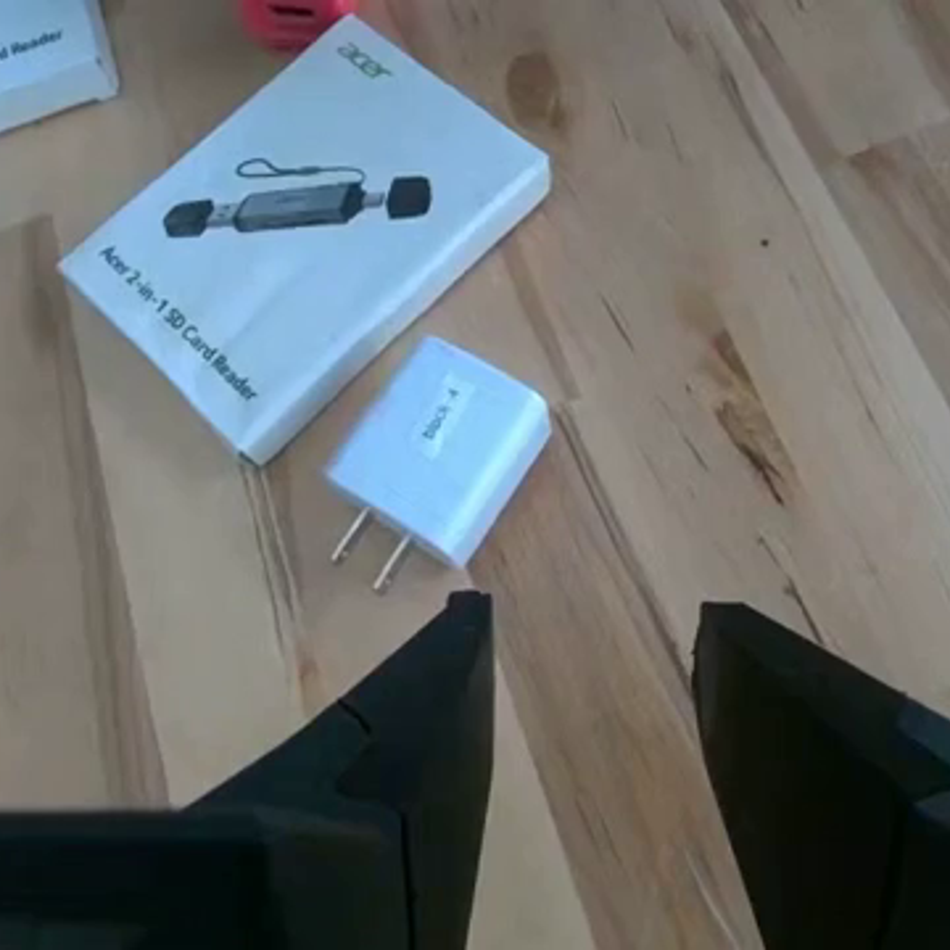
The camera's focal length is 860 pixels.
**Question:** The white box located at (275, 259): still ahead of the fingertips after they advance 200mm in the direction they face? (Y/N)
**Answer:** N.

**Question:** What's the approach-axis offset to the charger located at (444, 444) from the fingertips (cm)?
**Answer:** 9.7cm.

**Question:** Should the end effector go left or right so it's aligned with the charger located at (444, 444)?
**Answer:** Left.

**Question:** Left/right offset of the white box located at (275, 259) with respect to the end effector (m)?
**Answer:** Left 0.080m.

